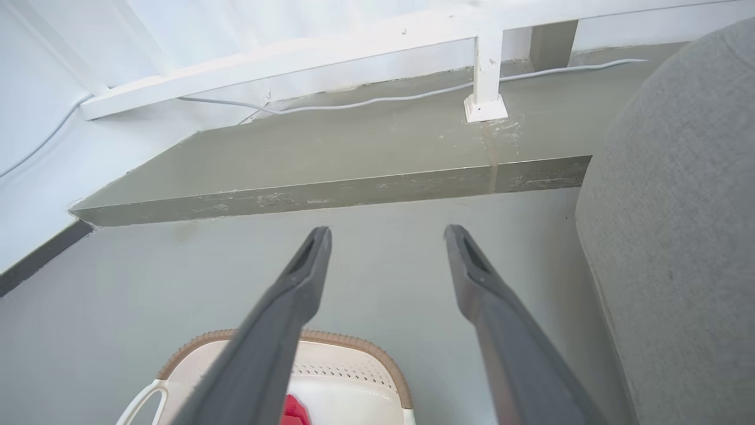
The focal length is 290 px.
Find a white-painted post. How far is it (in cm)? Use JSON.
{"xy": [483, 104], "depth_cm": 53.8}
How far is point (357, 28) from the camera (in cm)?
46.1
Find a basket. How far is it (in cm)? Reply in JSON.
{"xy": [347, 384], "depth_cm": 37.4}
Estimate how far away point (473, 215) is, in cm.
50.9
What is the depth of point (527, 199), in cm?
50.2
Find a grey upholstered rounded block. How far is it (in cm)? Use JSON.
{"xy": [667, 195], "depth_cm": 19.4}
